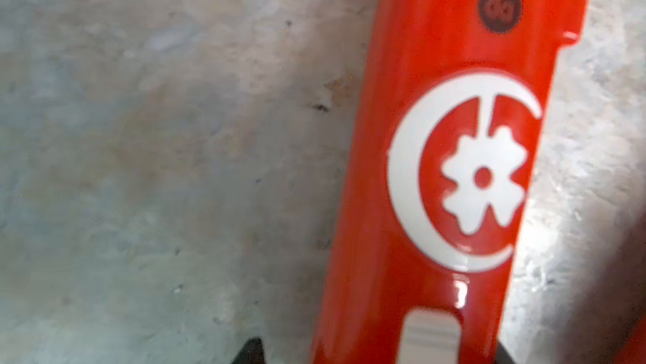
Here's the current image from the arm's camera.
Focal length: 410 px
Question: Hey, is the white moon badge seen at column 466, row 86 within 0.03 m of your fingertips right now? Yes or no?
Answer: No

